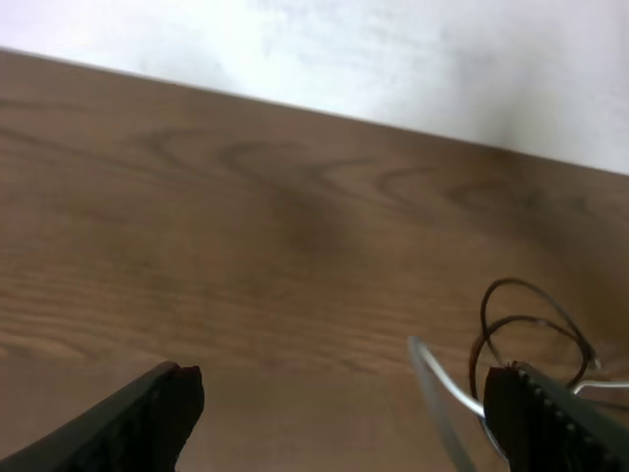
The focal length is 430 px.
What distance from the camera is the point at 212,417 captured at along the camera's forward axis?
40.0cm

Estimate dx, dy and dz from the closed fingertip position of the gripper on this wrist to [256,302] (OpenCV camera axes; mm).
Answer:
(-67, 36, 363)

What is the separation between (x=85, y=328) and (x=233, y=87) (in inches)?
13.39

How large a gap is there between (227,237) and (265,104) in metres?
0.211

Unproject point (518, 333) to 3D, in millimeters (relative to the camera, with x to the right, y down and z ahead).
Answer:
(253, 121, 509)

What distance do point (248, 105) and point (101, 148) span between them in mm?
188

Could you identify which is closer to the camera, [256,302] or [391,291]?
[256,302]

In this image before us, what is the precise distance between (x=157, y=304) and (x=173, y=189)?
136 millimetres

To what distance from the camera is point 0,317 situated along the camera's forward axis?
40.2 cm

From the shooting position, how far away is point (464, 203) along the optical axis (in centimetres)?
58.5

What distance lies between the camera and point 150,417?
0.080 meters

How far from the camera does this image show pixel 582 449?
0.063 metres

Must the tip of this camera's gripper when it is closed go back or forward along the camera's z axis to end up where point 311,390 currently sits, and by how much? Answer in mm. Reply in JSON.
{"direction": "forward", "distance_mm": 334}

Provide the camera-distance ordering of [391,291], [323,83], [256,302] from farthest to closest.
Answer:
[323,83] → [391,291] → [256,302]

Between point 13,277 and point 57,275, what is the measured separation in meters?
0.035

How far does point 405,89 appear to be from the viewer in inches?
21.92

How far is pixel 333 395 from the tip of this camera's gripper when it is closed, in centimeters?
36.0

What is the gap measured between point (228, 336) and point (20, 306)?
190 mm

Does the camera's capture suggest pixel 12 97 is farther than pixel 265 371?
Yes

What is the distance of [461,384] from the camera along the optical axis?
464 millimetres

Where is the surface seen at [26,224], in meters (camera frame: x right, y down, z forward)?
(-0.286, -0.011, 0.445)

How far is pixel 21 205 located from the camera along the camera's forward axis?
1.485ft

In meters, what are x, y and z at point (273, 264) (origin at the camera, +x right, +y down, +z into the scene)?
(-0.045, 0.031, 0.482)

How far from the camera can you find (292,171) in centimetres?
54.5

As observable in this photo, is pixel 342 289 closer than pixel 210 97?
Yes

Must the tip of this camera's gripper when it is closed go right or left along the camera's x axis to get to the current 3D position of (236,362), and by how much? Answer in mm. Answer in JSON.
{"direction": "left", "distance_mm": 82}

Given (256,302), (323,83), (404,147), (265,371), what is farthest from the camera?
(404,147)
